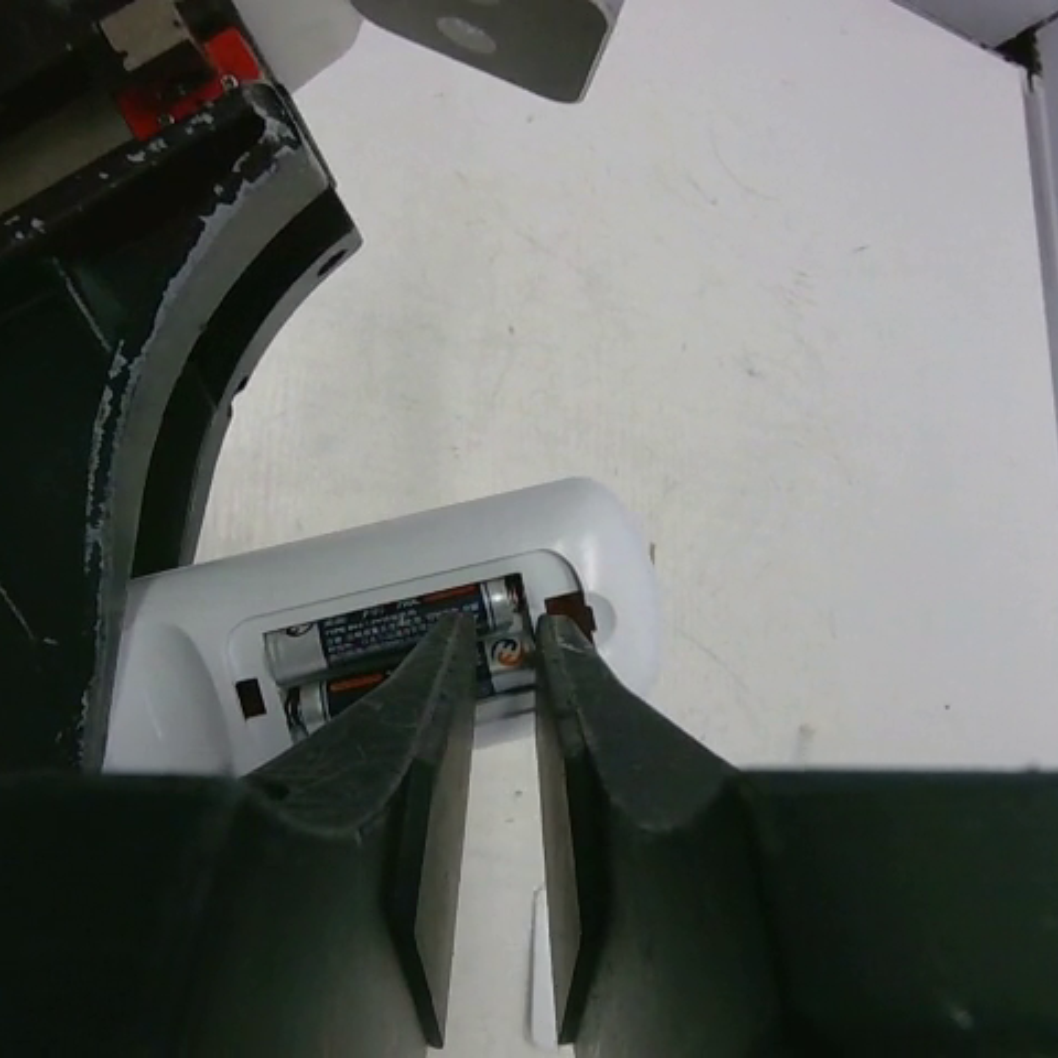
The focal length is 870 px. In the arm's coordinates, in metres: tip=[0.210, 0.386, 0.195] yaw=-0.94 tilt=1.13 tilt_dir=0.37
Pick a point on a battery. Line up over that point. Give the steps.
Battery: at (386, 629)
Spot straight below the gripper: (500, 635)
Offset right in the image: about -0.018 m
Offset up in the image: about 0.001 m
Image right, in the arm's axes = (cos(yaw), sin(yaw)) = (cos(-0.94), sin(-0.94)) = (0.590, -0.808)
Image up, in the arm's axes = (-sin(yaw), cos(yaw)) = (0.808, 0.590)
Move = offset right * image right + offset up * image up = -0.018 * (0.590, -0.808) + 0.001 * (0.808, 0.590) = (-0.010, 0.015) m
Target = tip + move = (0.210, 0.386) + (-0.010, 0.015) = (0.200, 0.401) m
Length of the move = sqrt((-0.010)^2 + 0.015^2) = 0.018 m
Lined up before the move (within 0.02 m)? 0.018 < 0.02, so yes
